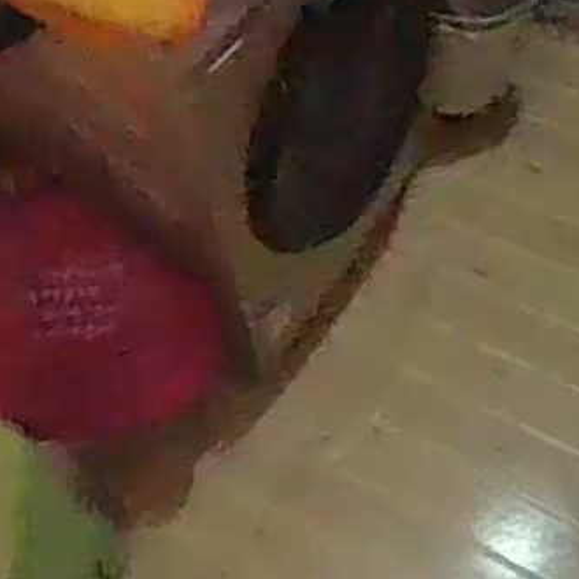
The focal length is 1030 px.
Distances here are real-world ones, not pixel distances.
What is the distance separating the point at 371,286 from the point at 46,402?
52.5 centimetres

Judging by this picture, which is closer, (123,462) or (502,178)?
(123,462)

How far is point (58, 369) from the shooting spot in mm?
1470

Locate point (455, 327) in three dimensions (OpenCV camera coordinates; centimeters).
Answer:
(25.9, 5.6, 162.7)

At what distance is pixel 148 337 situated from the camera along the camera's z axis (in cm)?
150.5

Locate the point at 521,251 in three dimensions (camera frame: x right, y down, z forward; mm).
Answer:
(371, -62, 1647)

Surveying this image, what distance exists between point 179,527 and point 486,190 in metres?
0.706

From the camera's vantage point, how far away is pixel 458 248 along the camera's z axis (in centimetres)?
165.2

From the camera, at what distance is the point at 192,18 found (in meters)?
1.081

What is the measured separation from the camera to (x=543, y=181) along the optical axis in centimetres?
167.1

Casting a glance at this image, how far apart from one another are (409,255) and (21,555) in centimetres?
71.7

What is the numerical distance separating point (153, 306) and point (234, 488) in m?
0.295

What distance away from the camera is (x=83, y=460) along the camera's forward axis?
57.96 inches

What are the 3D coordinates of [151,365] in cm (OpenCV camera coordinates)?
(-19.8, 10.7, 151.3)

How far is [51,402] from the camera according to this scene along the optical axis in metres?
1.446

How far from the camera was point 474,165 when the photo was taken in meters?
1.706

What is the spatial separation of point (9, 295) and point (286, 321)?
0.408 meters

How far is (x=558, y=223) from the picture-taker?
1.671 metres

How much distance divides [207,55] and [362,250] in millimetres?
604
